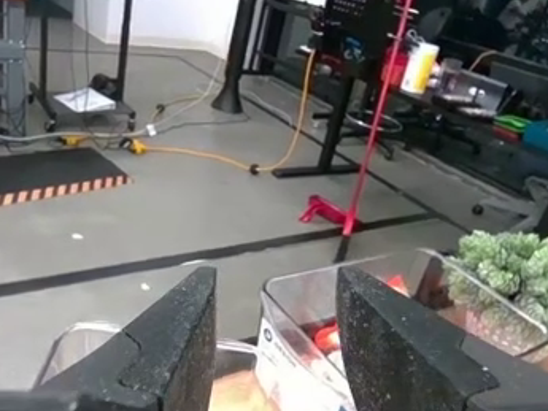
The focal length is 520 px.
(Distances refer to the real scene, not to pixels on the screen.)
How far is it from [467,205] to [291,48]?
7.168 ft

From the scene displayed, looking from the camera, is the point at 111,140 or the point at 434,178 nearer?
the point at 111,140

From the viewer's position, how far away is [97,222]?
2.247 meters

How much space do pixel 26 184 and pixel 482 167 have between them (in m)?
2.993

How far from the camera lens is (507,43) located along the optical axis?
3.471 meters

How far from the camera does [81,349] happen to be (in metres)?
0.355

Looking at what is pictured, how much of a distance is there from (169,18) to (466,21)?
2667mm

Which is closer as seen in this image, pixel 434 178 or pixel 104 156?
pixel 104 156

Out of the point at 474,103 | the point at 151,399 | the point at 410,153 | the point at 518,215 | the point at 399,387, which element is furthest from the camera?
the point at 410,153

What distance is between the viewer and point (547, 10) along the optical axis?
329.5 cm

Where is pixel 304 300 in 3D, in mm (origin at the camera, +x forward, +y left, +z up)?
(467, -26, -85)

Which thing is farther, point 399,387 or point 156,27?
point 156,27

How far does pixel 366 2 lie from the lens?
2.463 meters

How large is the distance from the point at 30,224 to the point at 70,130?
1.025 metres

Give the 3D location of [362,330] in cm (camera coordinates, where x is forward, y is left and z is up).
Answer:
(8.9, -1.5, -2.1)

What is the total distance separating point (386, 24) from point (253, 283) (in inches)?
53.02

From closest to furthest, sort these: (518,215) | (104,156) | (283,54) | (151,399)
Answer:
(151,399)
(104,156)
(518,215)
(283,54)

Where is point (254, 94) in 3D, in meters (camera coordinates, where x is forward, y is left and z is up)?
(4.513, 0.180, 0.980)

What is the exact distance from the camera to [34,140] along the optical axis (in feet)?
9.174

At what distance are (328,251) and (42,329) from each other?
1364 mm

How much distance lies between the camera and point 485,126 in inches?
84.34

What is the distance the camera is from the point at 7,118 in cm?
271.3

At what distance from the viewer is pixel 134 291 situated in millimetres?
1911
